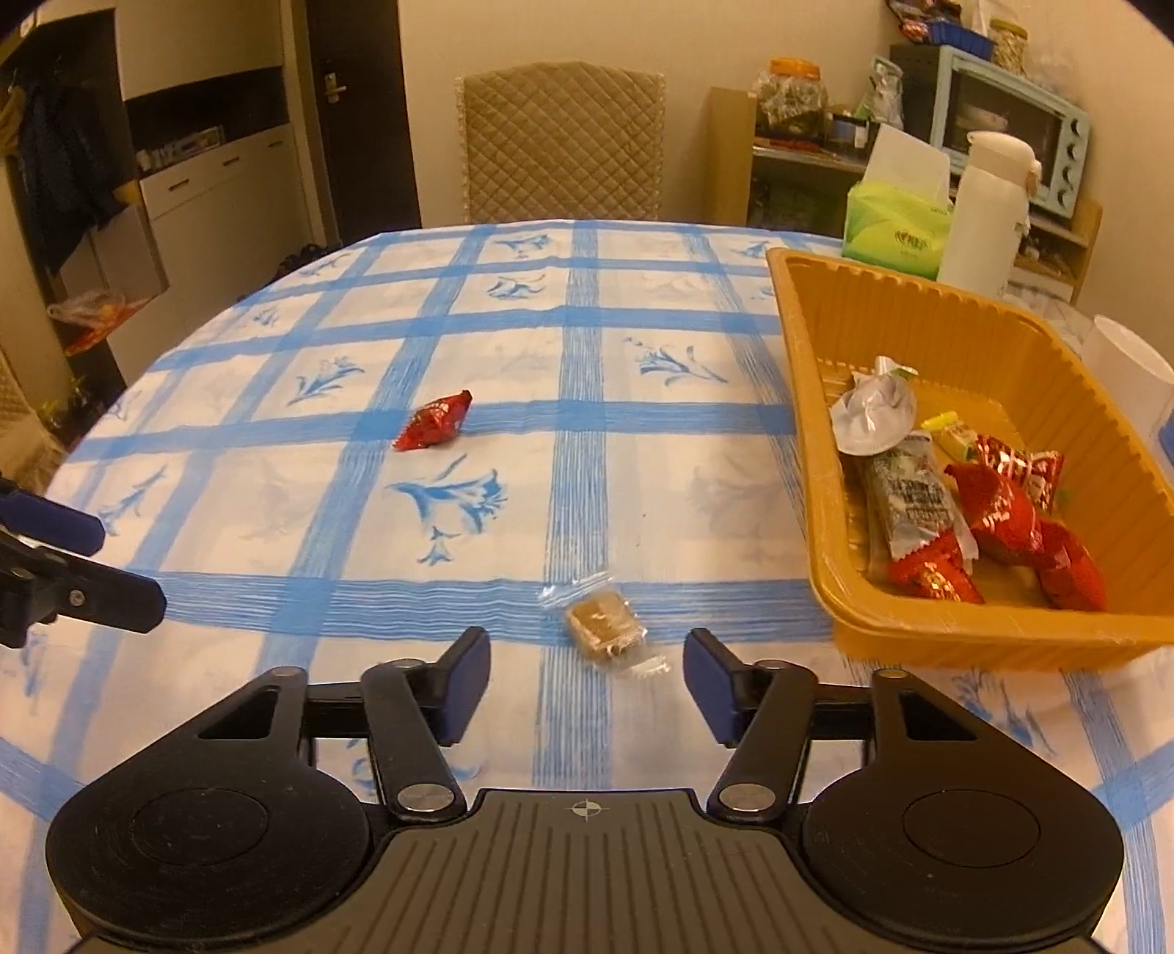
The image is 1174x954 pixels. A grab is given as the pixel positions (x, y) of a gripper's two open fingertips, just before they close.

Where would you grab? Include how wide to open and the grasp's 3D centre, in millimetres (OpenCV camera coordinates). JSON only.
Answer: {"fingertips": [[550, 660], [654, 606]], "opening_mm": 43, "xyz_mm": [6, 44, 191]}

